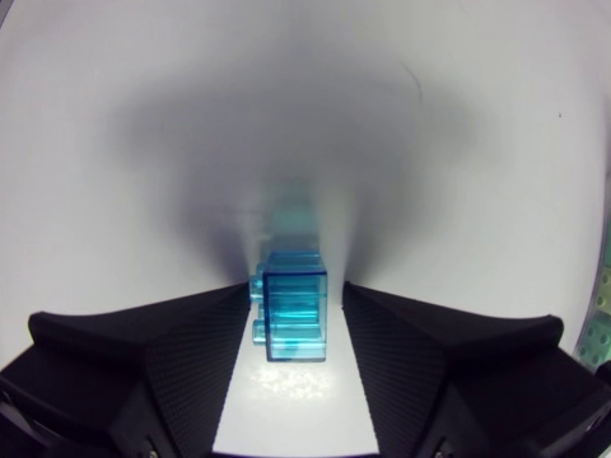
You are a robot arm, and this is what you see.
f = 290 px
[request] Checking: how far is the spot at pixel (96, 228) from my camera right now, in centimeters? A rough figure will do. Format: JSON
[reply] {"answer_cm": 11}
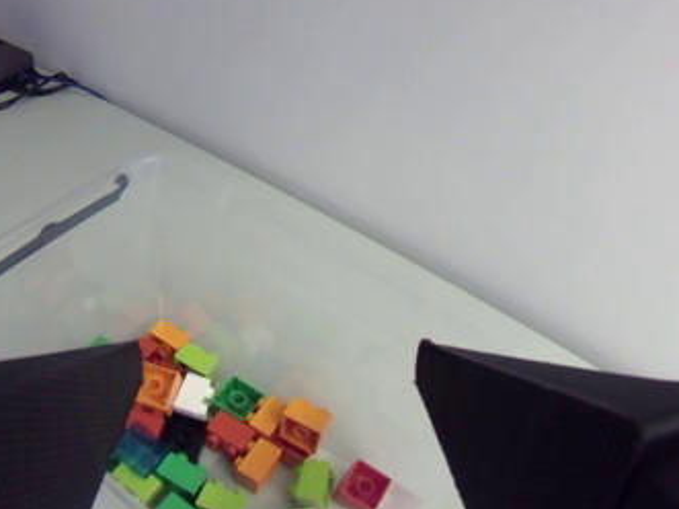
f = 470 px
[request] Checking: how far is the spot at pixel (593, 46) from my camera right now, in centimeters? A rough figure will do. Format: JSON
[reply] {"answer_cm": 34}
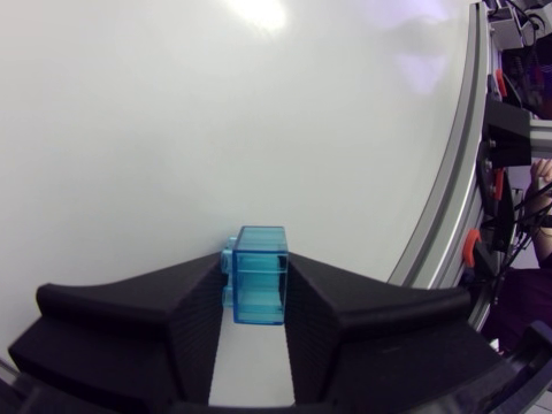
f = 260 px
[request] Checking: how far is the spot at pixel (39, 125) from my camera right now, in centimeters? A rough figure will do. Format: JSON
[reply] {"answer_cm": 7}
